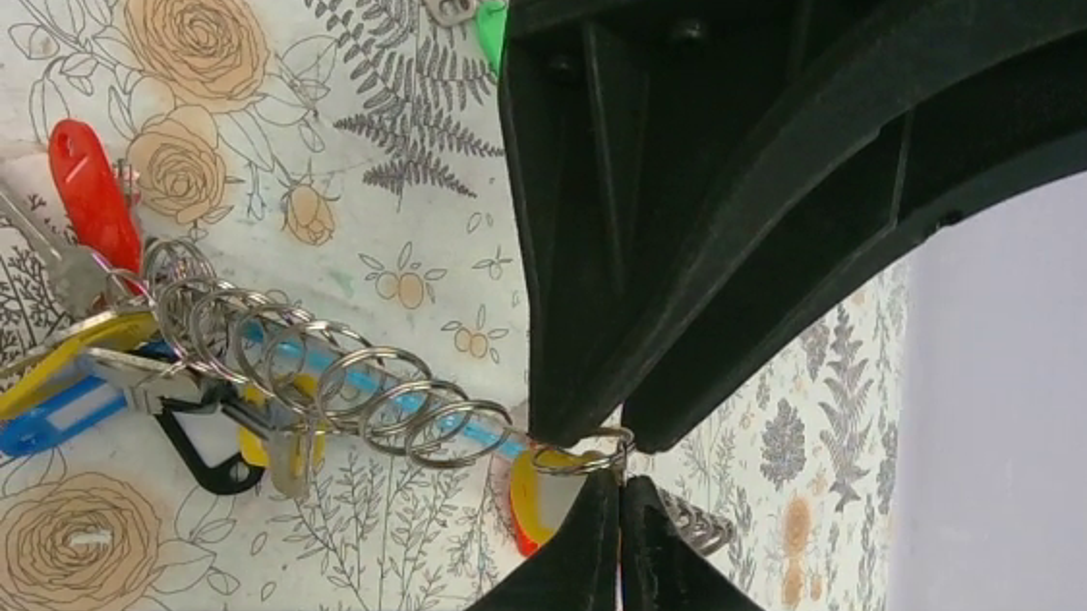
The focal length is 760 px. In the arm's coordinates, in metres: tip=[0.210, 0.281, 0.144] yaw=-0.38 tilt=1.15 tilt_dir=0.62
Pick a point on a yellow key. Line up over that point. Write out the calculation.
Yellow key: pixel (113, 331)
Where the gripper would land: (307, 461)
Gap right in the image ≈ -0.054 m
Gap up in the image ≈ 0.035 m
Image right, in the arm's axes = (cos(yaw), sin(yaw)) = (cos(-0.38), sin(-0.38)) = (0.929, -0.371)
Image up, in the arm's axes = (-sin(yaw), cos(yaw)) = (0.371, 0.929)
Move = gap right · image right + gap up · image up = -0.054 · (0.929, -0.371) + 0.035 · (0.371, 0.929) = (-0.037, 0.053) m
Target = tip + move = (0.210, 0.281) + (-0.037, 0.053) = (0.173, 0.334) m
Length of the move = √((-0.037)² + 0.053²) = 0.065 m
Already lined up (within 0.02 m)? 0.065 ≥ 0.02, so no
